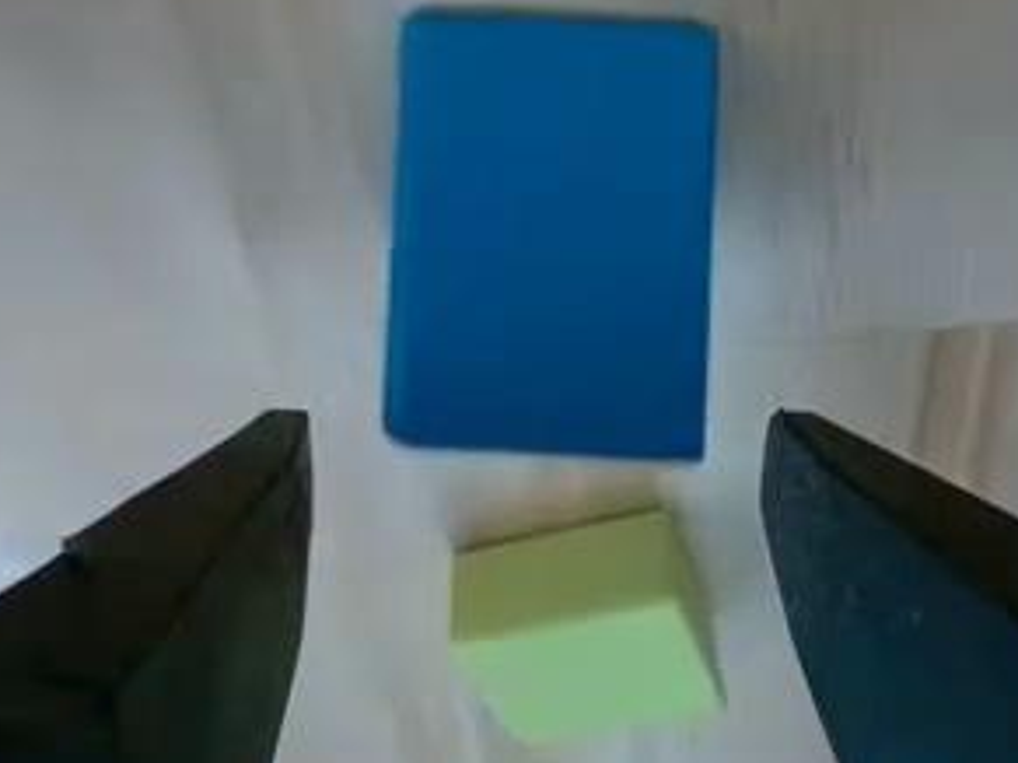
how wide would u say the light green bar block near (575, 624) is
In cm, please. Round it. Say it as you would aloud.
Three centimetres.
Work out how far the light green bar block near (575, 624) is from the camera's viewpoint. In cm, please. Round it. Say it as you would aloud.
Fifteen centimetres.
